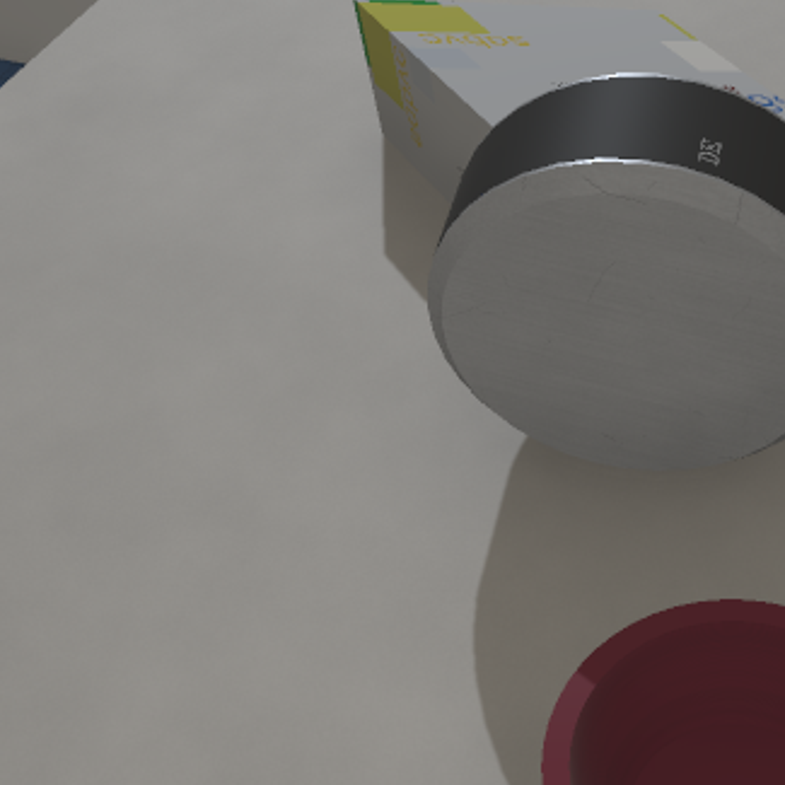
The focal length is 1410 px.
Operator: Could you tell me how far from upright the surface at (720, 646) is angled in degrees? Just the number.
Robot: 15
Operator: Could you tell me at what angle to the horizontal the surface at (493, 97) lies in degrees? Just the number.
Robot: 25
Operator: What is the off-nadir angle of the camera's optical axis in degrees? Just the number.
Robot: 45
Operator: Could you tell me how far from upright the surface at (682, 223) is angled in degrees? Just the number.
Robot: 0
